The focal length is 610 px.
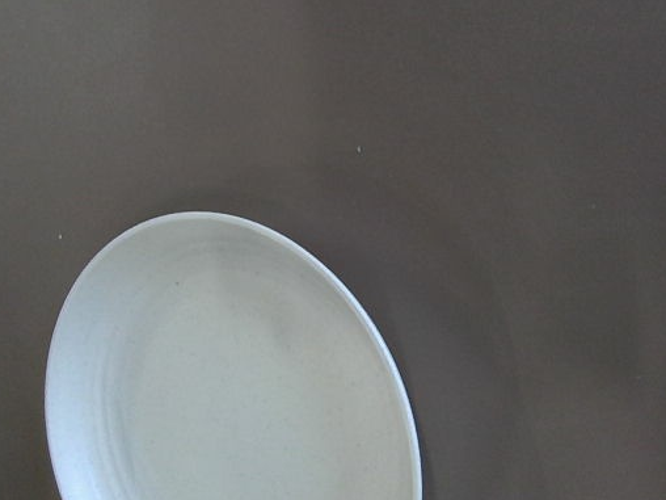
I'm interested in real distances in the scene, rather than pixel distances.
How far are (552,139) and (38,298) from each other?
0.288m

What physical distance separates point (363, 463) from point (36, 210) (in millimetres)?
231

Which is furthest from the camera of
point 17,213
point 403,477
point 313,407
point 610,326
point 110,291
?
point 17,213

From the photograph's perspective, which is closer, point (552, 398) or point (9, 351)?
point (552, 398)

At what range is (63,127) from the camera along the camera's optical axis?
0.328 m

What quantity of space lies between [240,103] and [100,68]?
0.300 feet

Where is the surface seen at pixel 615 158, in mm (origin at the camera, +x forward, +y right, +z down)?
(201, 95, -31)

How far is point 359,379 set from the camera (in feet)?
0.800

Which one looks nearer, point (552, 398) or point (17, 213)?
point (552, 398)

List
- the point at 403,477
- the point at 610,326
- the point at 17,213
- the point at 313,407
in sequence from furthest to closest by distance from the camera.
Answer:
the point at 17,213
the point at 313,407
the point at 403,477
the point at 610,326

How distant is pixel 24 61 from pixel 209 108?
0.135 m

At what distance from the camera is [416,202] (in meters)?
0.236

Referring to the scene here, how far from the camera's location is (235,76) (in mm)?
272

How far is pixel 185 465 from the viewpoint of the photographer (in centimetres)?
29.5

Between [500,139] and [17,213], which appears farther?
[17,213]

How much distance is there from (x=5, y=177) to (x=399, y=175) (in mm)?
245

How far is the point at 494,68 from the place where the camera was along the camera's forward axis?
0.218m

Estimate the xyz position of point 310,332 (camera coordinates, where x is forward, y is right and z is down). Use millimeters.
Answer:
(254, -10, 34)

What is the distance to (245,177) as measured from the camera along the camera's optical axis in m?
0.274

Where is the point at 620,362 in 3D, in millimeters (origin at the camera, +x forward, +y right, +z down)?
(206, 98, 38)

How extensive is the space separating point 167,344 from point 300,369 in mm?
75

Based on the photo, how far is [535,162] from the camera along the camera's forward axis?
21.4 cm

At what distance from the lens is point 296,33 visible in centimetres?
25.5
